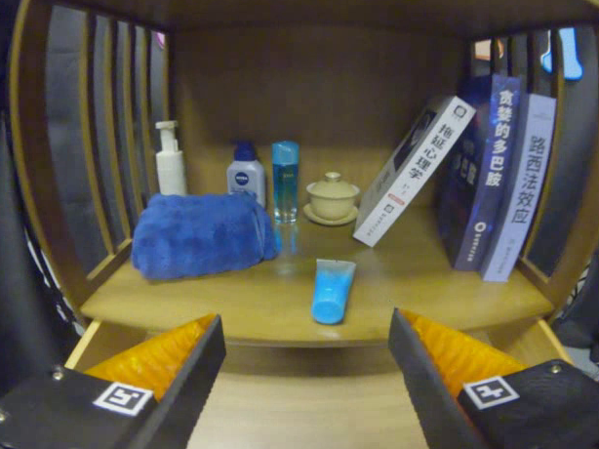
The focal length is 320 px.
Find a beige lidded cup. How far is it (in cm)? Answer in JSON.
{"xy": [332, 199], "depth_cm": 47.1}
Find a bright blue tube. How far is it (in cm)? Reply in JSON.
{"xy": [333, 290], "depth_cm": 29.1}
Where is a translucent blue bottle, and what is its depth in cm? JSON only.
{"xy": [285, 180], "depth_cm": 48.8}
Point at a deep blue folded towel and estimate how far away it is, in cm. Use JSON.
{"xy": [204, 235], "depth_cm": 34.6}
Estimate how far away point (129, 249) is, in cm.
37.8
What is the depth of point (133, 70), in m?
0.363
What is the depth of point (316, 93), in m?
0.517
